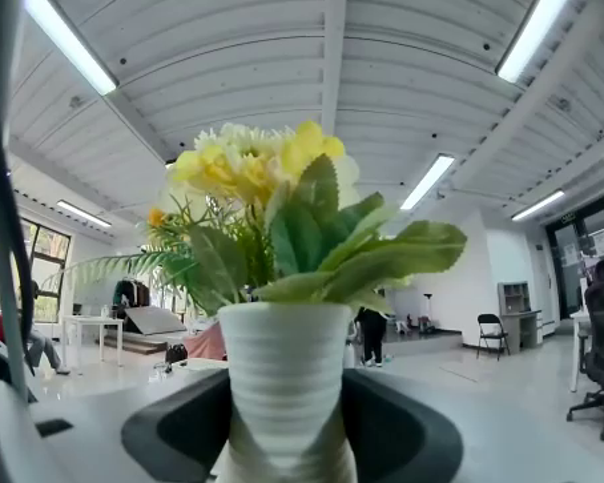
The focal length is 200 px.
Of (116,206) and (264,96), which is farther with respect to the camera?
(116,206)

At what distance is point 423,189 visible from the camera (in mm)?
2433

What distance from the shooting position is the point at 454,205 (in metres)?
3.44

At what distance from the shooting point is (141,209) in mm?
3338

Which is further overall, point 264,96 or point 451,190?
point 451,190

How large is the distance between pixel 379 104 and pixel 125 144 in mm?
2944

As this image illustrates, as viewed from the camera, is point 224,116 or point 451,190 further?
point 451,190

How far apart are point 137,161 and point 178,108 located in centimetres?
117.2

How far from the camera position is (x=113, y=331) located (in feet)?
11.03

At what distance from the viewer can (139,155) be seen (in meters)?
2.14

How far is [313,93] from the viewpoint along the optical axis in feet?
5.71

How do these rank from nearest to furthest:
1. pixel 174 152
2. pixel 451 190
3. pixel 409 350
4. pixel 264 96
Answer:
pixel 264 96
pixel 174 152
pixel 451 190
pixel 409 350

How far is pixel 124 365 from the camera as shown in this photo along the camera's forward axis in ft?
6.97

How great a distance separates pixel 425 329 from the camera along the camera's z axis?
14.855 feet

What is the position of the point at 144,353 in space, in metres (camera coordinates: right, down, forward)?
(-3.177, 2.165, 2.949)

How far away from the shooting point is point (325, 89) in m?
1.57

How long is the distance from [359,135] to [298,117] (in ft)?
2.40

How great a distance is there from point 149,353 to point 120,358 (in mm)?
1059

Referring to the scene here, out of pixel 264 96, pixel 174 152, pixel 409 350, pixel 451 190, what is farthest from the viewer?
pixel 409 350

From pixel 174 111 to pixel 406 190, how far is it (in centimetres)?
342.1

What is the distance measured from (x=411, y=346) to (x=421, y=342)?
0.754ft

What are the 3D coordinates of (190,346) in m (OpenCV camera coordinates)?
(-1.610, 1.493, 2.398)

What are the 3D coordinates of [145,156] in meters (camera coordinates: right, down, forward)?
(-2.036, -1.211, 2.191)
